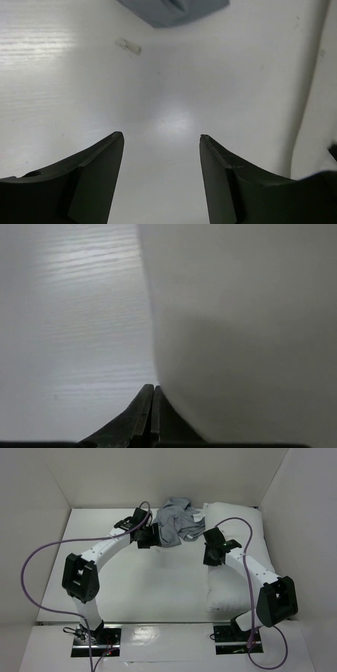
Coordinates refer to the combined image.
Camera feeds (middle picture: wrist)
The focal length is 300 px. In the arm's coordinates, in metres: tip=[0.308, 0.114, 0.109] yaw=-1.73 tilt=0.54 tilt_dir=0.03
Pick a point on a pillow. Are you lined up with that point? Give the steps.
Pillow: pixel (272, 303)
Going straight down, the gripper lands at: (173, 339)
Offset right in the picture ≈ 0.074 m
Offset up in the picture ≈ 0.028 m
Picture right, in the arm's axes = (cos(yaw), sin(yaw)) = (cos(-1.73), sin(-1.73)) = (-0.159, -0.987)
Picture up, in the arm's axes = (-sin(yaw), cos(yaw)) = (0.987, -0.159)
Move = offset right × picture right + offset up × picture up = 0.074 × (-0.159, -0.987) + 0.028 × (0.987, -0.159) = (0.016, -0.077) m
New position = tip + move = (0.308, 0.114) + (0.016, -0.077) = (0.324, 0.037) m
Length of the move = √(0.016² + (-0.077)²) = 0.079 m
Lined up (within 0.02 m)? 0.079 ≥ 0.02, so no
